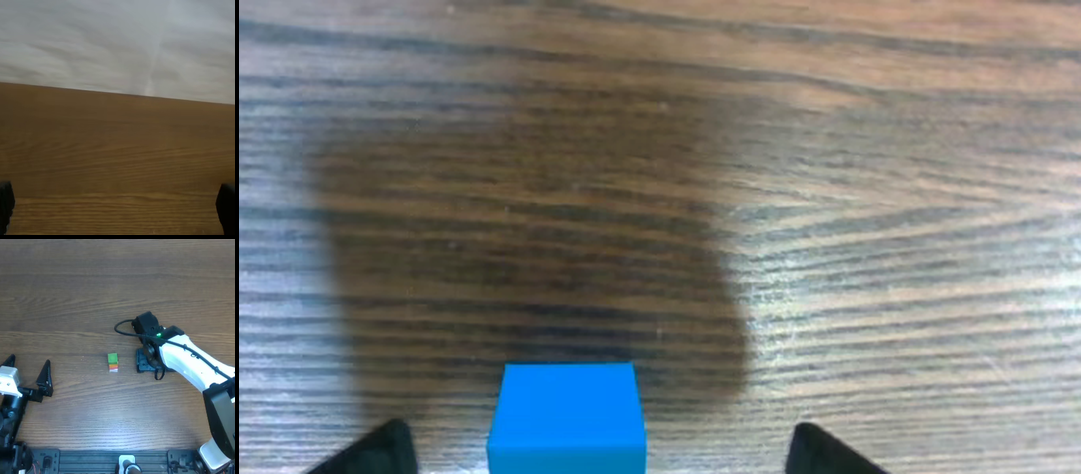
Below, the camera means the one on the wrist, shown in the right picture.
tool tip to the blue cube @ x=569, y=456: 1.8 cm.
